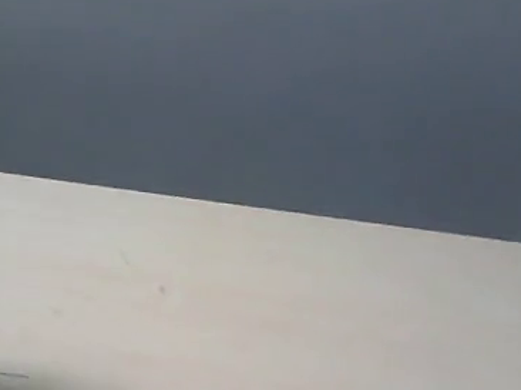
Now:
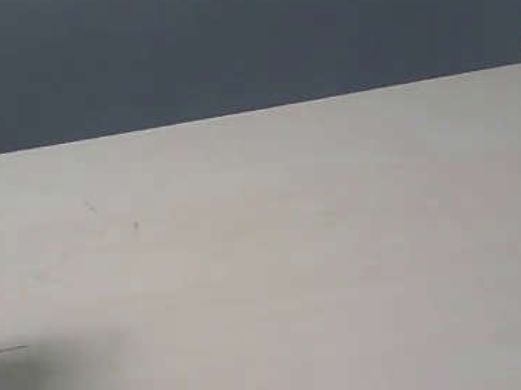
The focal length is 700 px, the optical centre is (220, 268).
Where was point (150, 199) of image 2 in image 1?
[180, 268]
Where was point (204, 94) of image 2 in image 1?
[250, 179]
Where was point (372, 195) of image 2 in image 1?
[391, 331]
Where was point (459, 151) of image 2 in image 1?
[481, 315]
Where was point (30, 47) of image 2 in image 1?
[104, 87]
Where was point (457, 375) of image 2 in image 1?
out of view
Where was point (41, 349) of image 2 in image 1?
[41, 384]
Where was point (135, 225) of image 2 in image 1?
[161, 289]
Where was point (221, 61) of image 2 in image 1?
[275, 154]
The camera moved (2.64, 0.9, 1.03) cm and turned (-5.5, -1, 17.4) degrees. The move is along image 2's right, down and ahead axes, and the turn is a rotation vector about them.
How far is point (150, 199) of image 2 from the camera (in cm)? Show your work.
In image 1: (180, 268)
Lens distortion: small
Without the rotation = (180, 268) rotated by (5.5, 1, -17.4) degrees = (184, 212)
Disparity in x = 184 - 150 = 34 px
Pixels from centre = 184 - 220 = -36 px
Depth = (focal length * move right - pixels from centre * move ahead) / disparity = (700 * 2.64 - (-36) * 1.03) / 34 = (1848 - (-37.08)) / 34 = 1885.08 / 34 = 55.4 cm
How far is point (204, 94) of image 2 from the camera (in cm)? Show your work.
In image 1: (250, 179)
Lens distortion: small
Without the rotation = (250, 179) rotated by (5.5, 1, -17.4) degrees = (224, 104)
Disparity in x = 224 - 204 = 20 px
Pixels from centre = 224 - 220 = 4 px
Depth = (focal length * move right - pixels from centre * move ahead) / disparity = (700 * 2.64 - 4 * 1.03) / 20 = (1848 - 4.12) / 20 = 1843.88 / 20 = 92.2 cm
